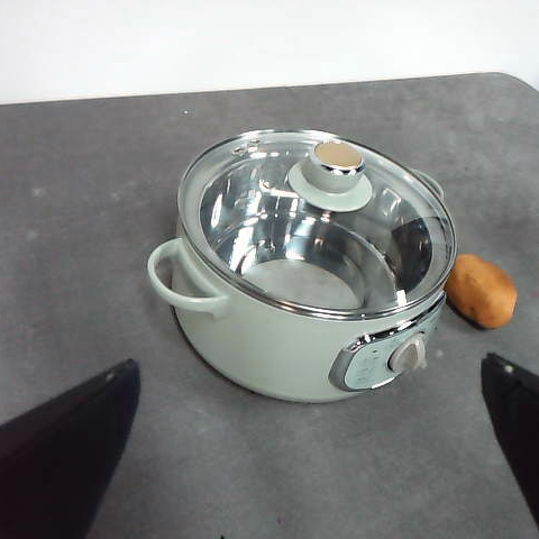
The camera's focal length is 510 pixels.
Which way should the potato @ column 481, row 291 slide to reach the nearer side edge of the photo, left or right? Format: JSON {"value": "right"}
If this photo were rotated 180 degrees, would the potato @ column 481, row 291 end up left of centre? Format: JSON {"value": "yes"}
